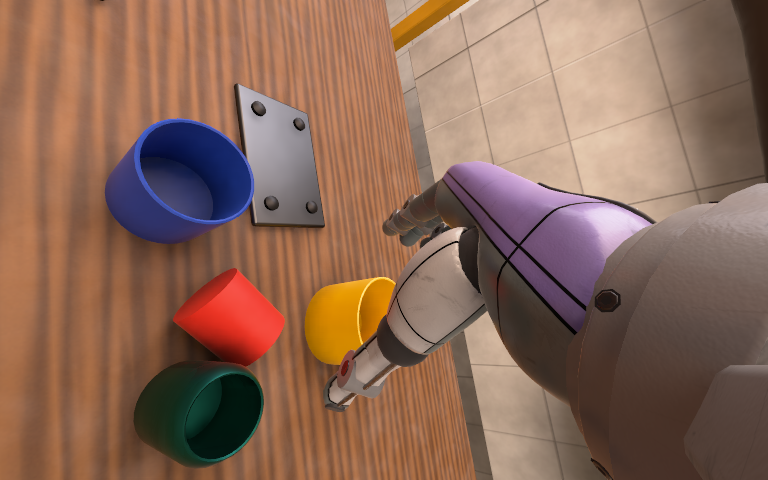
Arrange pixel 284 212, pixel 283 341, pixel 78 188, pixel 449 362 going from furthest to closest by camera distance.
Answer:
1. pixel 449 362
2. pixel 284 212
3. pixel 283 341
4. pixel 78 188

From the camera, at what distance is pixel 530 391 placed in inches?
46.10

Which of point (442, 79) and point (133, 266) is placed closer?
point (133, 266)

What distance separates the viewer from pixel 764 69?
0.693m

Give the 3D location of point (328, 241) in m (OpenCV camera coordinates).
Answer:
(-0.074, 0.002, 0.386)

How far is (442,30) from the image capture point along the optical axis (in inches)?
54.30

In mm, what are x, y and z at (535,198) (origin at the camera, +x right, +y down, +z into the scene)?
(40, -11, 76)

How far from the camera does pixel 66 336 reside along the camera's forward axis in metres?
0.184

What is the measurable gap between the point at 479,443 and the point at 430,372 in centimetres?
168.9

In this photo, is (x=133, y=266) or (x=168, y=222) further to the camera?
(x=133, y=266)

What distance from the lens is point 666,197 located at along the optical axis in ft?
3.074

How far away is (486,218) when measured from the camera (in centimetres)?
8.5

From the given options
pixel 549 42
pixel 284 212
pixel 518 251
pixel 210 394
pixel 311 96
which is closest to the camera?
pixel 518 251

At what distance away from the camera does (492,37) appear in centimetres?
124.7

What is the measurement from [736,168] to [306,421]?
130.4 centimetres

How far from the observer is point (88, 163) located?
8.25 inches

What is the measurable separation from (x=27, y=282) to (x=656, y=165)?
4.523ft

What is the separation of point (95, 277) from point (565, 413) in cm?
141.5

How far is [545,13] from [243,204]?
1446mm

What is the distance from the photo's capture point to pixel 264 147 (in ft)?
1.065

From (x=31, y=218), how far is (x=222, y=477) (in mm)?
232

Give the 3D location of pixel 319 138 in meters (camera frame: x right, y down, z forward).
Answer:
(-0.092, -0.144, 0.412)

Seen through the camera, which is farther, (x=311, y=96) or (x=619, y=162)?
(x=619, y=162)
